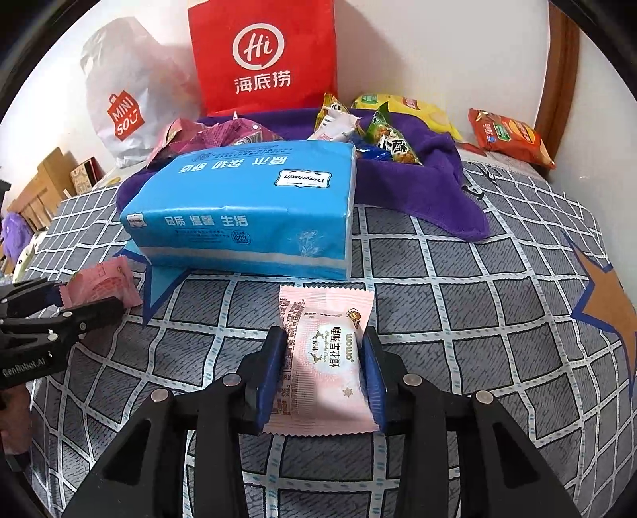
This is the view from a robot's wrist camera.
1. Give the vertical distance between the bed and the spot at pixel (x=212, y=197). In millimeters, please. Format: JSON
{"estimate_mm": 55}
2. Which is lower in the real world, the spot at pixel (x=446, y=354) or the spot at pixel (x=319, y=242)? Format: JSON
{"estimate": "spot at pixel (x=446, y=354)"}
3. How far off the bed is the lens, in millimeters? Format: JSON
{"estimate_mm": 119}
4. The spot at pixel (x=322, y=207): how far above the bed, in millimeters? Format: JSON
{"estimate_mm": 53}
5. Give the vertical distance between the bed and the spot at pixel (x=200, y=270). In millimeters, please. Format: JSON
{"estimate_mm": 0}
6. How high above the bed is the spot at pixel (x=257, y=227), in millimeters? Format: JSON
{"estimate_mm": 43}
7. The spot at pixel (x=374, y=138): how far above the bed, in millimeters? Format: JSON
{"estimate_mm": 37}
